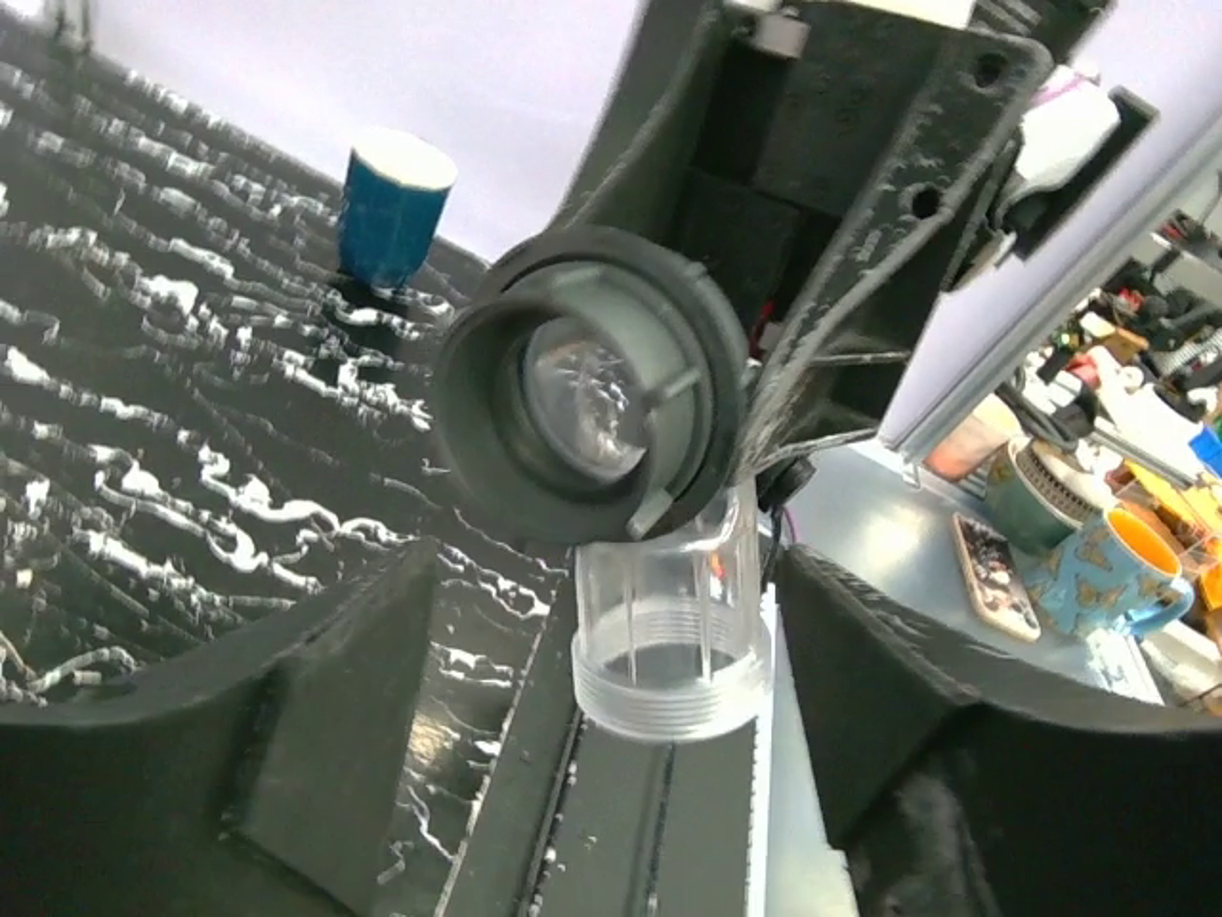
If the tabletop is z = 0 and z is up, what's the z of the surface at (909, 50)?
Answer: 37.5 centimetres
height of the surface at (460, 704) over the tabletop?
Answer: 0.0 centimetres
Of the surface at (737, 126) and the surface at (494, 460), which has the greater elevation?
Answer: the surface at (737, 126)
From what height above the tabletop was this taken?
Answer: 38.8 centimetres
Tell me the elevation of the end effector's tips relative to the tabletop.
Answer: 28.2 centimetres
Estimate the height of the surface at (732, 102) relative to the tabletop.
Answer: 33.9 centimetres
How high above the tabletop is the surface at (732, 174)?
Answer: 32.4 centimetres
